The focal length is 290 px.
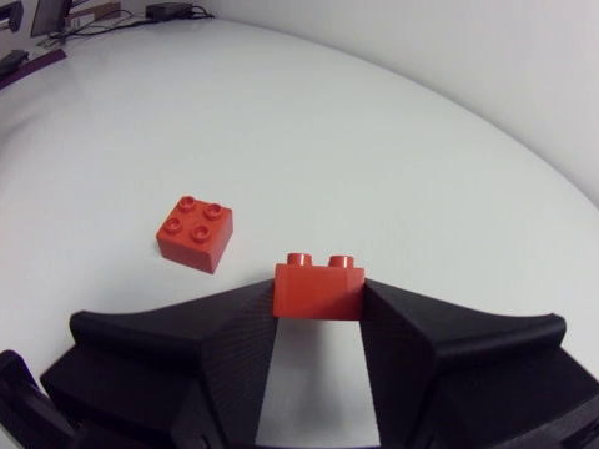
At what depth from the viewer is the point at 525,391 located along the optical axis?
0.028m

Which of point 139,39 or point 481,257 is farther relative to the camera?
point 139,39

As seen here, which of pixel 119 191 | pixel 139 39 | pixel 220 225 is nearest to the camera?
pixel 220 225

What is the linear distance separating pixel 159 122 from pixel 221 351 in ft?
0.832

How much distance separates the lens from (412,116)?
0.338 meters

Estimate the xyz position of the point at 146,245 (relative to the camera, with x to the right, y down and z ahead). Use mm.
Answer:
(-89, 13, 148)

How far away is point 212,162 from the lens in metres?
0.206

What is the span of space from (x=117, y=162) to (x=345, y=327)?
0.204m

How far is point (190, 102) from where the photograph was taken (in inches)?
10.69

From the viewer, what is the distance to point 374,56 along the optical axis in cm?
52.4

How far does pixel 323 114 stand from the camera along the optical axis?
0.291 m

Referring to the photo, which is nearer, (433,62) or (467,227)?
(467,227)

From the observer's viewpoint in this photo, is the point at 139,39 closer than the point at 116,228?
No

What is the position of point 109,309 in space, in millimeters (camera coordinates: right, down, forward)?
(-98, 44, 117)

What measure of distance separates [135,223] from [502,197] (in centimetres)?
32.7

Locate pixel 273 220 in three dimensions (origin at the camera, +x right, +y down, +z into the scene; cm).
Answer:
(-1.6, -0.3, 17.6)

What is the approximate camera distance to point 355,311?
0.103 m

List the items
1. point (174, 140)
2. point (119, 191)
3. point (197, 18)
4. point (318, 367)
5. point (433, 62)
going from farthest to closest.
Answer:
point (197, 18)
point (433, 62)
point (174, 140)
point (119, 191)
point (318, 367)

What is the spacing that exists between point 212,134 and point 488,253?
250mm

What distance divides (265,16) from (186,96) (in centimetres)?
57.7

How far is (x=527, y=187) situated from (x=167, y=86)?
0.473m

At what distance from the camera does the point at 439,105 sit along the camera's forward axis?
1.335ft

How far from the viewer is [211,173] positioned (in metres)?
0.197
